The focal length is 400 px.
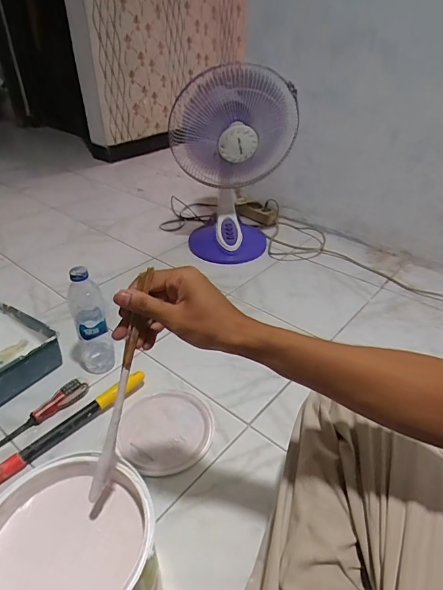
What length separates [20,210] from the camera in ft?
5.213

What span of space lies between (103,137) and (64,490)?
198.3 centimetres

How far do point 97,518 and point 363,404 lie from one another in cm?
33.3

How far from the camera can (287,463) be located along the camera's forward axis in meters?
0.534

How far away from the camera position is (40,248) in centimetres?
131.8

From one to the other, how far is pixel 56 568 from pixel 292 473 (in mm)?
292

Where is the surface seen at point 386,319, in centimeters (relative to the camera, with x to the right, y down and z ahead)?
(40.5, 5.9, 98.5)

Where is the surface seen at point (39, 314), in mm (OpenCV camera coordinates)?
(-465, 51, 1026)

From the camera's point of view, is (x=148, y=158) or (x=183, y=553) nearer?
(x=183, y=553)

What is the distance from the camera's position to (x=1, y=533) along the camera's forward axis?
439mm

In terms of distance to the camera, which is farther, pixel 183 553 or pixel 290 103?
pixel 290 103

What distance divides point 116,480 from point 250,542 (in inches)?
8.87

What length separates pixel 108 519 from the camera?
1.542ft

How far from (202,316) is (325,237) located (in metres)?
1.043

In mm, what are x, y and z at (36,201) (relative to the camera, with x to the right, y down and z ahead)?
(-769, -387, 1667)

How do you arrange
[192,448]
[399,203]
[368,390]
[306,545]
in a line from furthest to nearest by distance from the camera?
[399,203], [192,448], [306,545], [368,390]

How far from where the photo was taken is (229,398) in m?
0.799

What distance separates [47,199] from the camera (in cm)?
168.5

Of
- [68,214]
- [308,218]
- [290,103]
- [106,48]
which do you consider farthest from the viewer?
[106,48]

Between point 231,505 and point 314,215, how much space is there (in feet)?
3.445

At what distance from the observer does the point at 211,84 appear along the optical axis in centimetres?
100.8

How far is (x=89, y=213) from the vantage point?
160.0 centimetres

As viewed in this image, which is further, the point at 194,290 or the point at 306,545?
the point at 306,545
